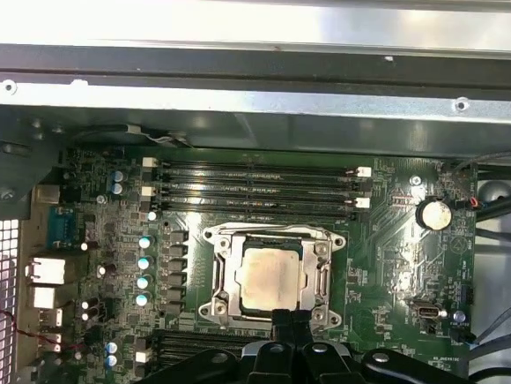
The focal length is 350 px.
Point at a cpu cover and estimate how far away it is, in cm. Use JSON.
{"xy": [322, 280], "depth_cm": 24.4}
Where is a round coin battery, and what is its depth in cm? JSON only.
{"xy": [433, 214], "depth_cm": 24.2}
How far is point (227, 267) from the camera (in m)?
0.248
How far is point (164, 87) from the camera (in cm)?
10.7
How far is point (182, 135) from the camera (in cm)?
22.8
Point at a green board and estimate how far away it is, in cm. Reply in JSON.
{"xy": [384, 267], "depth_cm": 24.8}
